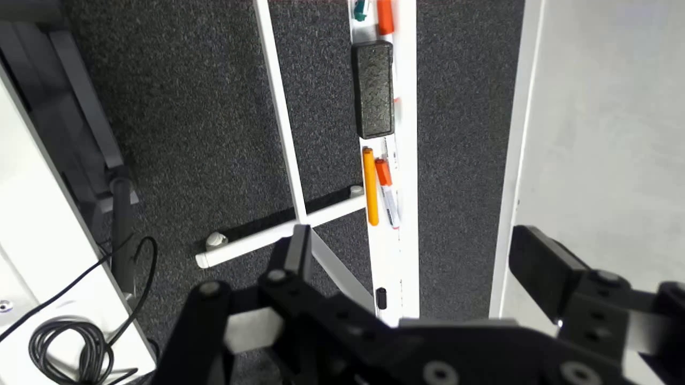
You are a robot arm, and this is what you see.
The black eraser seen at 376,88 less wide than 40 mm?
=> No
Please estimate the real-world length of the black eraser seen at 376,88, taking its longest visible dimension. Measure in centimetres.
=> 13 cm
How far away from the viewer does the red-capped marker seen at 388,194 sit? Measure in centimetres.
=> 61 cm
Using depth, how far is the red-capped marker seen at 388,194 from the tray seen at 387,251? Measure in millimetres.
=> 125 mm
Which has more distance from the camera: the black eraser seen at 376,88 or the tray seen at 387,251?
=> The tray
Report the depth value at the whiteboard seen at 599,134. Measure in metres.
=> 0.31 m
